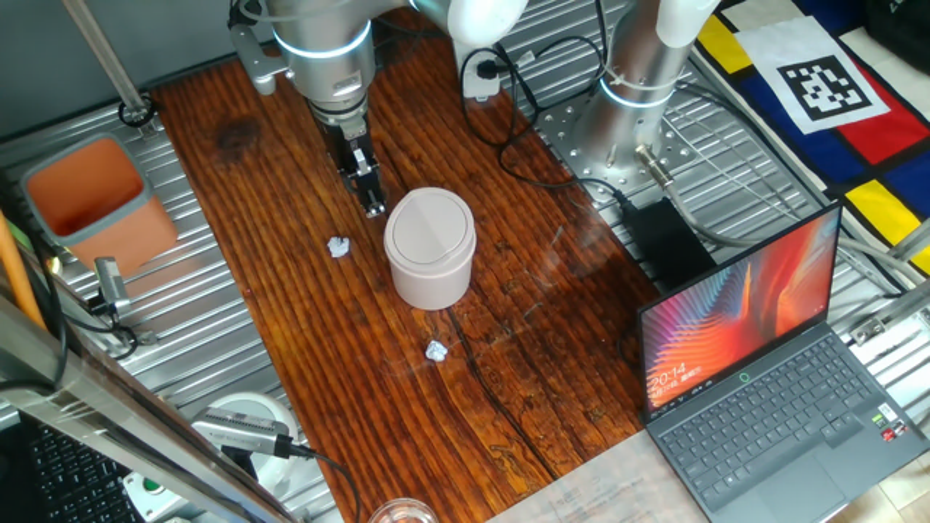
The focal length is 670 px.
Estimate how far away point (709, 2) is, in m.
0.912
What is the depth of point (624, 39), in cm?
100.0
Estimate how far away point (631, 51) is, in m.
0.999
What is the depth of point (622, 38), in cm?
100.2
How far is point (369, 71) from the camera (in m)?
0.743
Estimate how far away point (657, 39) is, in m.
0.957
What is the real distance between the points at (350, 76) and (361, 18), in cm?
6.7
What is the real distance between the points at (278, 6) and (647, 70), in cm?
59.2
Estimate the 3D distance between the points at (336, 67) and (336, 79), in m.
0.015
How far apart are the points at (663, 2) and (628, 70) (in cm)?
14.9
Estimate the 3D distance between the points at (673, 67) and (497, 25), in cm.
47.1
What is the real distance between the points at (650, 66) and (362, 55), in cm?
48.9
